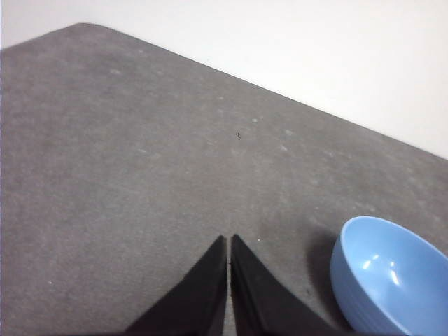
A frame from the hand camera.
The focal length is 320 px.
To face the bowl @ (392, 276) head-on, the hand should translate 158 mm to the right and 137 mm down.
For the fingertips to be even with the bowl @ (392, 276), the arm must advance 150 mm.
